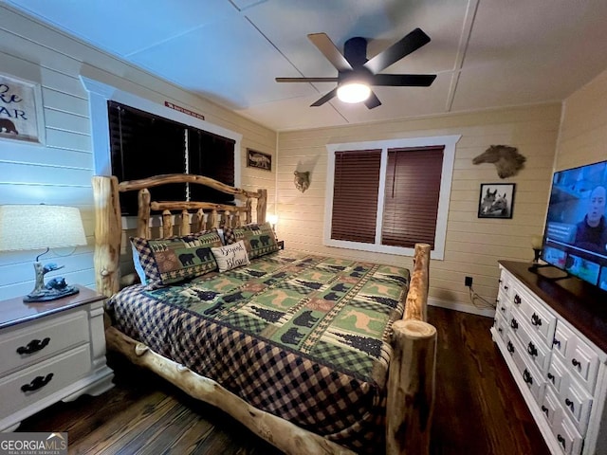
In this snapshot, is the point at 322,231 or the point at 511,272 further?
the point at 322,231

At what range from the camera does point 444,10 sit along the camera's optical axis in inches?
56.9

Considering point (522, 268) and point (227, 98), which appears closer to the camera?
point (522, 268)

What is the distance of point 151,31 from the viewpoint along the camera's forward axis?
5.68 ft

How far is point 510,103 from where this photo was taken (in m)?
2.73

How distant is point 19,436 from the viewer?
135cm

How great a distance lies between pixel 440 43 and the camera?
1.75 metres

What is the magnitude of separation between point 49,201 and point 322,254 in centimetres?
313

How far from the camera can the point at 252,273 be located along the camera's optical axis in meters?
2.35

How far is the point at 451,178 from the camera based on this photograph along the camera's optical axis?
10.3 feet

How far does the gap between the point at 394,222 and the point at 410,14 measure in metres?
2.44

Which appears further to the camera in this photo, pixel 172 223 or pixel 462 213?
pixel 462 213

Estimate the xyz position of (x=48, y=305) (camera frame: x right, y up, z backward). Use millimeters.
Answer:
(-1523, -468, -1506)

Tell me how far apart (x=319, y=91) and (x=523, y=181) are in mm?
2484

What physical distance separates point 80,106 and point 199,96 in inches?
46.2

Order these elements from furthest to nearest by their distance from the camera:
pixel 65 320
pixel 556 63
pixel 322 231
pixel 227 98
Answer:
pixel 322 231 → pixel 227 98 → pixel 556 63 → pixel 65 320

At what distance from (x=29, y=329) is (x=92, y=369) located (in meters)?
0.50

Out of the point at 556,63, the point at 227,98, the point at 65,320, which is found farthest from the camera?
the point at 227,98

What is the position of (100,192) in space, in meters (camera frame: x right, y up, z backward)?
(-1.53, 0.26, -1.89)

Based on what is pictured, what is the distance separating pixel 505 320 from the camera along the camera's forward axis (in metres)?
2.24

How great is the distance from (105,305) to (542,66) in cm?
390

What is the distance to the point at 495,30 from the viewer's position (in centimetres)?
159

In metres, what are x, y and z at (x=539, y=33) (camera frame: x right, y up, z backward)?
(1.49, 1.23, -1.59)
